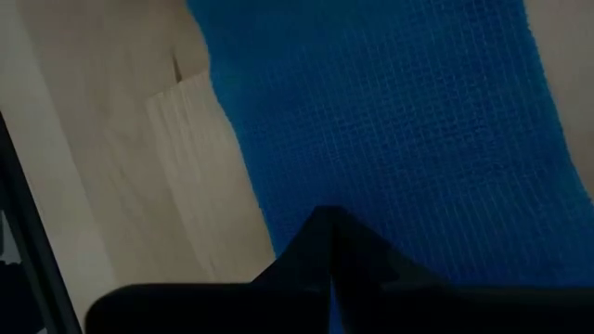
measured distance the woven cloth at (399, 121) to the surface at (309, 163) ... 33 millimetres
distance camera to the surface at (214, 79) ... 110 millimetres
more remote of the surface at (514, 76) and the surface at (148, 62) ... the surface at (148, 62)
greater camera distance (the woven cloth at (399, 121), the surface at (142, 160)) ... the surface at (142, 160)
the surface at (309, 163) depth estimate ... 107 millimetres
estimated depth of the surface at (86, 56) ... 121 millimetres
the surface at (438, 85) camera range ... 95 millimetres
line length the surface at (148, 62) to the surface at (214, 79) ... 29 millimetres
